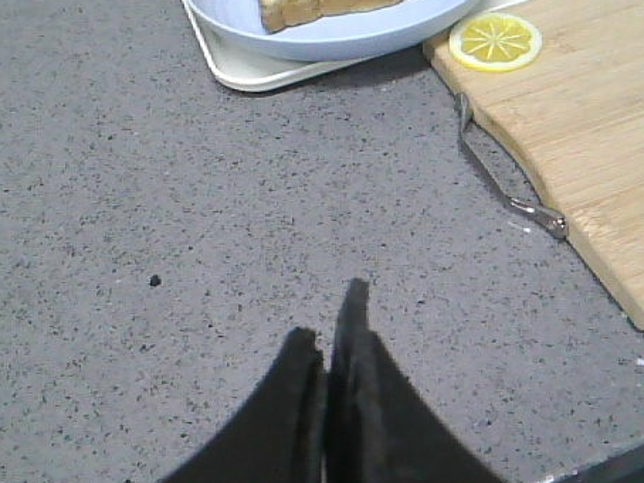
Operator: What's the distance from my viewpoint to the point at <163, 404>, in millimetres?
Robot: Around 324 mm.
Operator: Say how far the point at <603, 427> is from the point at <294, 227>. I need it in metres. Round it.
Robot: They're about 0.18 m apart.
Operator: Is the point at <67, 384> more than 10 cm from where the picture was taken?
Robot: yes
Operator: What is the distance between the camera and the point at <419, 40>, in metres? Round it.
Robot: Somewhere near 0.44 m.
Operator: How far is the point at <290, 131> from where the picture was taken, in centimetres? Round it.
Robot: Depth: 43 cm.
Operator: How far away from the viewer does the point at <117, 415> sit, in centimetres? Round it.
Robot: It's roughly 32 cm from the lens.
